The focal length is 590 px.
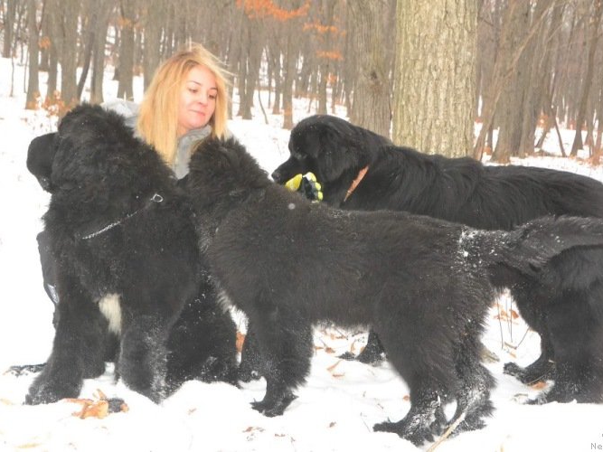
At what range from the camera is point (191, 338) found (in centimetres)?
344

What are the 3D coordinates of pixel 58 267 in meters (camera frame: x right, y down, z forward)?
(-1.28, 0.22, 3.07)

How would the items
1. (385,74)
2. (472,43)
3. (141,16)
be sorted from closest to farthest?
(472,43) → (385,74) → (141,16)

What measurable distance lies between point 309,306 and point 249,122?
67.9 feet

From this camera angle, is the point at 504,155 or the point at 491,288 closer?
the point at 491,288

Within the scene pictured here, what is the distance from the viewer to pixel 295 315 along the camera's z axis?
306 cm

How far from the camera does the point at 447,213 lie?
3.68 metres

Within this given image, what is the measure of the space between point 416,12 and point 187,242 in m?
2.61

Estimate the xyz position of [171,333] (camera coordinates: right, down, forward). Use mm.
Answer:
(-759, 625, 3402)

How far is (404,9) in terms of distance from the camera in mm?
4589

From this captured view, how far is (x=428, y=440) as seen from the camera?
284cm

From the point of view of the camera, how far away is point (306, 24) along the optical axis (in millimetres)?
22911

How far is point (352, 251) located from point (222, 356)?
1.16 m

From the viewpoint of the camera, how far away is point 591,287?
10.2 ft

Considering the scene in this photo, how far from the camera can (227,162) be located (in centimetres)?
323

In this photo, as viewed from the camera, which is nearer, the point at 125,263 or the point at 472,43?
the point at 125,263

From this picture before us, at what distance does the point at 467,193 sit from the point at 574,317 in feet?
3.10

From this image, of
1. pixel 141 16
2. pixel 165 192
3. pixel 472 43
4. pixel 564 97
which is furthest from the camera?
pixel 564 97

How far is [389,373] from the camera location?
397 cm

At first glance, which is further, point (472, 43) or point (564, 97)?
point (564, 97)

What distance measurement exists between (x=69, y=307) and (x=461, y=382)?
6.72 feet

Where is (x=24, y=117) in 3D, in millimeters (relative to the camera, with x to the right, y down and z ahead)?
(-7617, -2999, 16010)

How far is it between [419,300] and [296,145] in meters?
1.72
